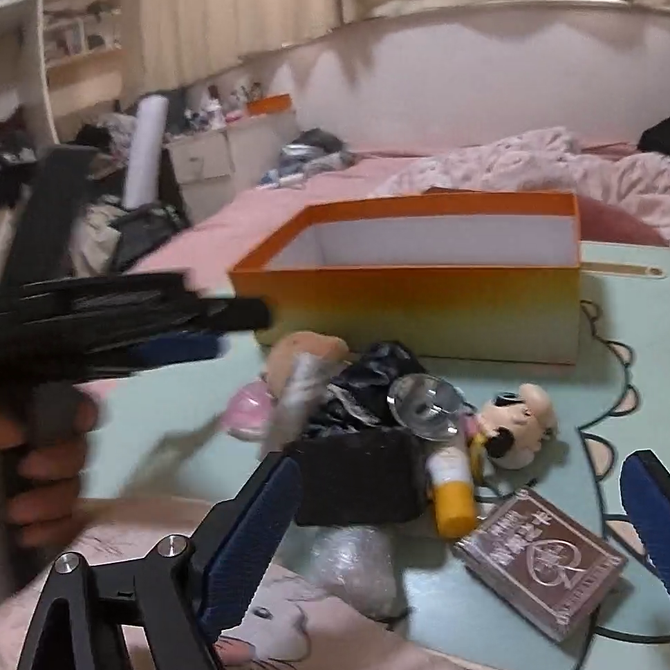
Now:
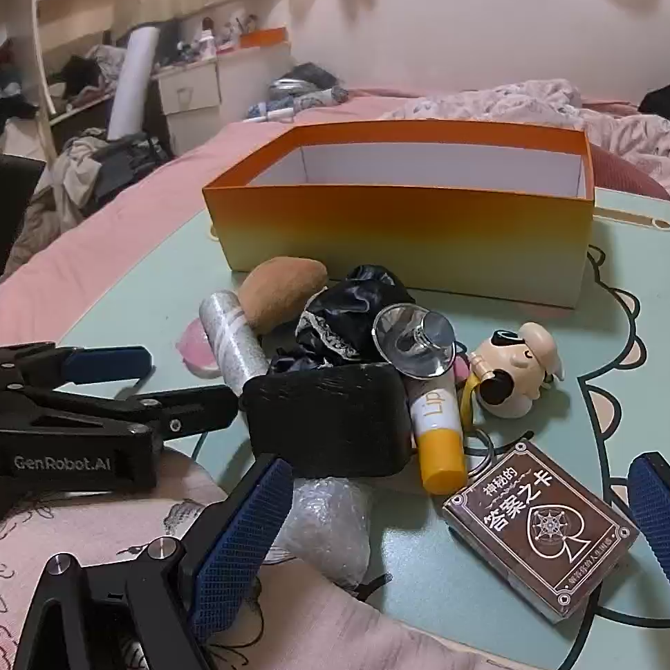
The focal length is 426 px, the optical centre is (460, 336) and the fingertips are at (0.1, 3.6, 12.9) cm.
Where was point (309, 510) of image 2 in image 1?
[341, 553]
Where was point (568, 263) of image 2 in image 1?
[563, 322]
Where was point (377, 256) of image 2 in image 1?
[391, 328]
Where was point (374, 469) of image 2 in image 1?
[395, 516]
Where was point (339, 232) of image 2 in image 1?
[355, 307]
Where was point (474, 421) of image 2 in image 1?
[484, 473]
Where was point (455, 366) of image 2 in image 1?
[465, 427]
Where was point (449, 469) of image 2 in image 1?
[461, 514]
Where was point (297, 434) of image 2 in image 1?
[328, 489]
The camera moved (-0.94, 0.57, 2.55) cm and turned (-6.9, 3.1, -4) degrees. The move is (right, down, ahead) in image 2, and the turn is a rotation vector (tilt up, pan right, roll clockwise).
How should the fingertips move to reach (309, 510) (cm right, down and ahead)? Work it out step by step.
Same point in image 1: (341, 553)
Lens distortion: too large to triangulate
Estimated depth: about 12.0 cm
Right of the camera: about -4.8 cm
Down from the camera: about 5.5 cm
Offset = (right, down, depth) - fingertips = (-4.8, 5.5, 12.0) - (0.1, 3.6, 12.9) = (-4.9, 1.9, -0.9) cm
Between the fingers? maybe
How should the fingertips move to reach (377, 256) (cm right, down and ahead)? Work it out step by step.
Same point in image 1: (391, 328)
Lens distortion: too large to triangulate
Estimated depth: about 23.2 cm
Right of the camera: about -4.7 cm
Down from the camera: about -4.5 cm
Offset = (right, down, depth) - fingertips = (-4.7, -4.5, 23.2) - (0.1, 3.6, 12.9) = (-4.8, -8.1, 10.3) cm
Between the fingers? no
